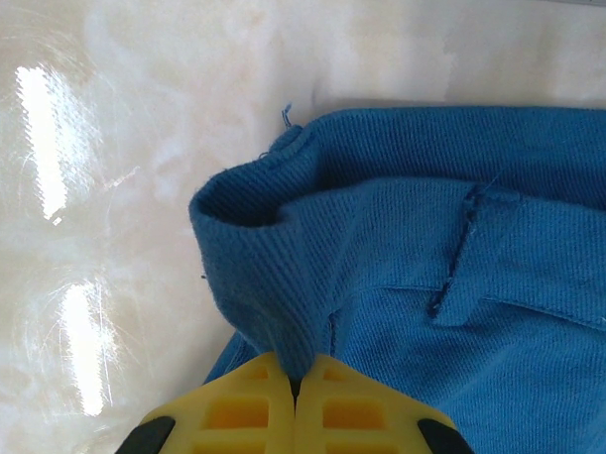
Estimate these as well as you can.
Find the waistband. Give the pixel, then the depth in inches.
column 271, row 289, 3.1 inches
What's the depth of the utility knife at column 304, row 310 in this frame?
I don't see the utility knife anywhere in the frame.
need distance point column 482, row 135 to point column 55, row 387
The Euclidean distance from point column 482, row 135 to point column 55, row 387 measures 6.3 inches.
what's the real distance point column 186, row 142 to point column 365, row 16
As the crow flies, point column 186, row 142 to point column 365, row 16 is 2.3 inches.
